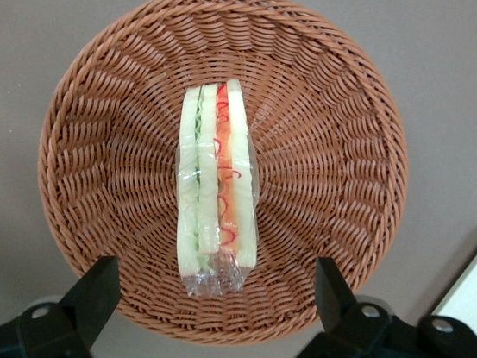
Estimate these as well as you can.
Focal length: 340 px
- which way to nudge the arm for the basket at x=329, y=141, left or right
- right
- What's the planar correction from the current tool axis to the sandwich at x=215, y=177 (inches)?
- 0.3 inches left; 1.1 inches up
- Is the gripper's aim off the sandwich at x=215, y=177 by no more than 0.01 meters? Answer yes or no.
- no
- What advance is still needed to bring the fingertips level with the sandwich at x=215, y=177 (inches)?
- 2.4 inches
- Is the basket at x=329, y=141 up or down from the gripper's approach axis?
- up
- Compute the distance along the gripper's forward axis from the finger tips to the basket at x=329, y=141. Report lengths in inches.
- 5.8 inches
